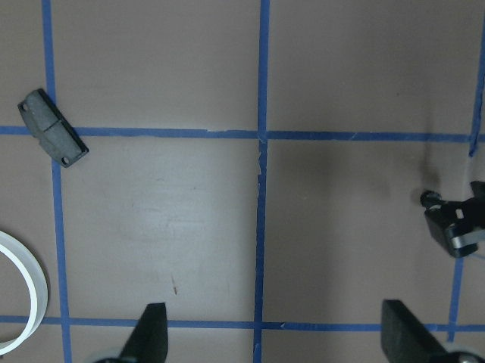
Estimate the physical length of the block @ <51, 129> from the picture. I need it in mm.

88 millimeters.

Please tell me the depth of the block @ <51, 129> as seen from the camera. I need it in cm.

39 centimeters.

